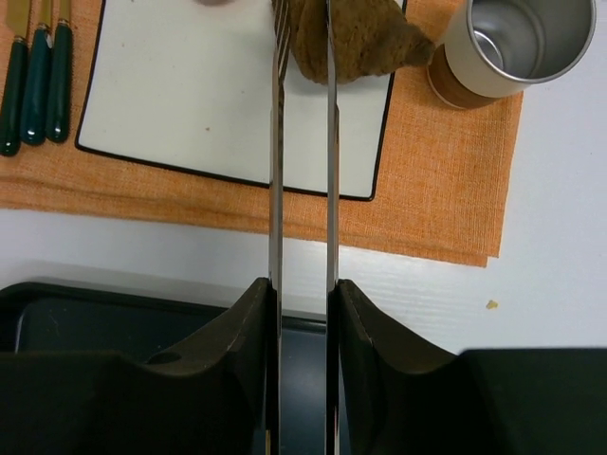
Q: Is the gripper's aim off the white plate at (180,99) by no more than 5 cm? Reply YES or NO.
A: NO.
Q: In this picture, the dark brown pastry is left of the gripper or right?
A: From the hand's current position, the dark brown pastry is to the right.
Q: I need to center on the black tray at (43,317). Shift left or right?
A: To center on the black tray, the arm must translate left.
Q: If the gripper moves 4 cm in the direction it points, is it still short of the black tray, or not? Reply YES or NO.
A: YES.
